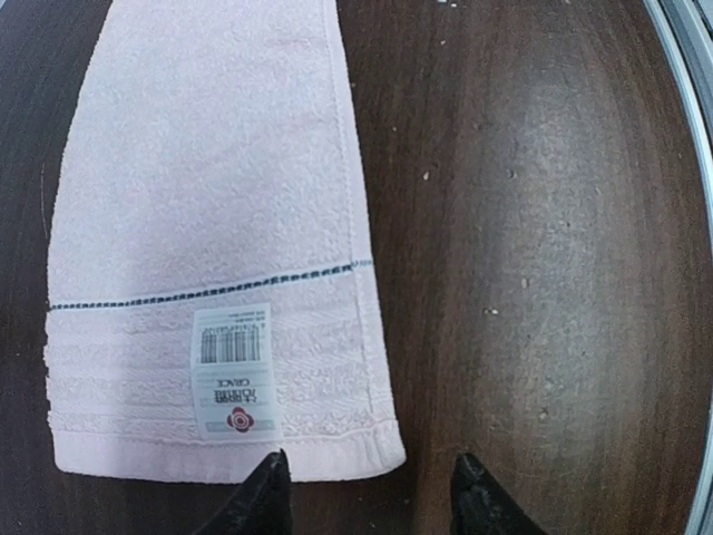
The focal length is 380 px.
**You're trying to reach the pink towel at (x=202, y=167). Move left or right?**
left

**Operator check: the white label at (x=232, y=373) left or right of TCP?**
left

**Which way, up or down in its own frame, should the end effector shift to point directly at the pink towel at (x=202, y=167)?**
up

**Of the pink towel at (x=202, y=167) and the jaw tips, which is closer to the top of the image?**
The pink towel at (x=202, y=167)

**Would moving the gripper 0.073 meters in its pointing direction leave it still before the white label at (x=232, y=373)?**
No

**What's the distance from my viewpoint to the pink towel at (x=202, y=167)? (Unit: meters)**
0.142

